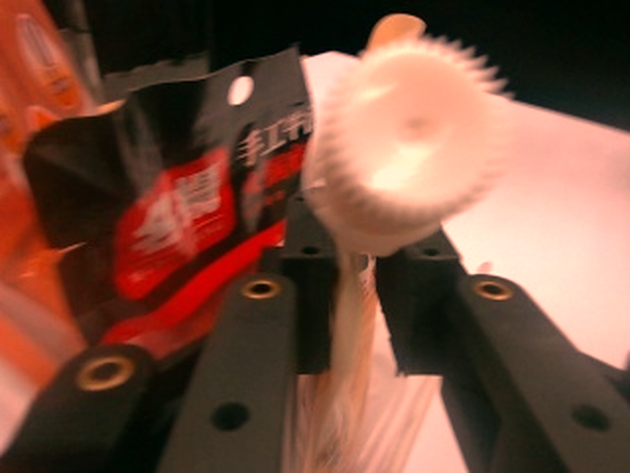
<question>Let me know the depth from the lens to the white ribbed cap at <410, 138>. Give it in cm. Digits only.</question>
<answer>7.2</answer>
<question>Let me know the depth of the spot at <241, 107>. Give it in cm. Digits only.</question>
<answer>11.8</answer>
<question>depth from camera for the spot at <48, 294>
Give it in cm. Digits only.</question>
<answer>13.3</answer>
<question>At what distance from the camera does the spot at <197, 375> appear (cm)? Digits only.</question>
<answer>5.9</answer>
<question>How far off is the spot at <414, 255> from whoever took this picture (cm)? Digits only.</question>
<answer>8.3</answer>
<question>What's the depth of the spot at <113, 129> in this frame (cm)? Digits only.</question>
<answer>8.4</answer>
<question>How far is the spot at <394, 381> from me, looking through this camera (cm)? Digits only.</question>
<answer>20.9</answer>
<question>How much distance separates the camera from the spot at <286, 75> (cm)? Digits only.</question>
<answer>13.0</answer>
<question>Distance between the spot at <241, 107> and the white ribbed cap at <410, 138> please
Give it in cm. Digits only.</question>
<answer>6.2</answer>
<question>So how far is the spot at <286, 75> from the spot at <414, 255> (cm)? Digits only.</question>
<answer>7.6</answer>
